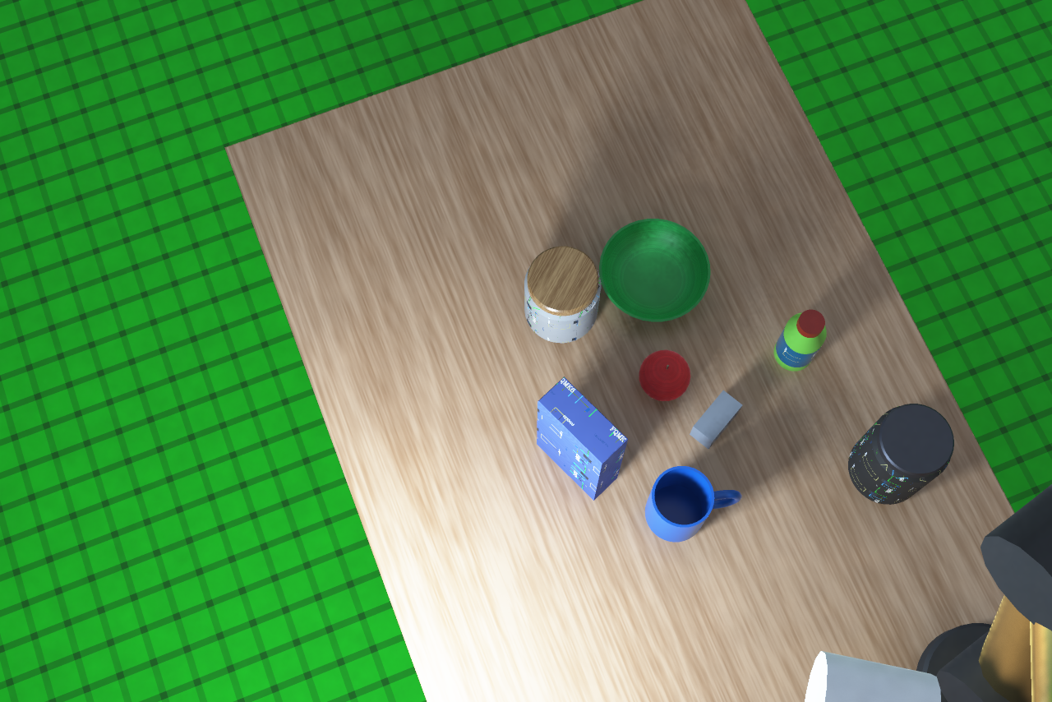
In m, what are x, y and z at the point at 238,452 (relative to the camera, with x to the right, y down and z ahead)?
(-0.507, 0.179, 2.327)

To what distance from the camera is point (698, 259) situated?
161.8 centimetres

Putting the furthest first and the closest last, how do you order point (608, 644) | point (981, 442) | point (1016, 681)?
point (981, 442) > point (608, 644) > point (1016, 681)

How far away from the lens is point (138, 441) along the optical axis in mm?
2333

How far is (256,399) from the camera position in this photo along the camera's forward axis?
235.7 centimetres

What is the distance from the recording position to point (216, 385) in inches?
93.15

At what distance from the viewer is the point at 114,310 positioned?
2412 mm

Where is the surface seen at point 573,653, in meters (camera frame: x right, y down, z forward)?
(0.053, 0.342, 1.489)

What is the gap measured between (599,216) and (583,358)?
19.0 cm

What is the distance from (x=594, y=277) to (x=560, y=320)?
0.063 metres

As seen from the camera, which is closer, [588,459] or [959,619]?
[588,459]

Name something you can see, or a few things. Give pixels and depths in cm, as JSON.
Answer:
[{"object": "bottle", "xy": [800, 340], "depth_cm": 151.3}, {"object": "bowl", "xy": [654, 270], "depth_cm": 163.3}]

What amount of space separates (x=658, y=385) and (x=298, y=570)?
0.965 meters

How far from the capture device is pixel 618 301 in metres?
1.602

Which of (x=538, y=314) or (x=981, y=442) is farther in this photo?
(x=981, y=442)

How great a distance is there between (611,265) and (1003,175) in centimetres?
120.3

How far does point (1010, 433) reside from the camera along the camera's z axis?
2.335m

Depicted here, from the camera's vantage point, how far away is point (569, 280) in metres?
1.520
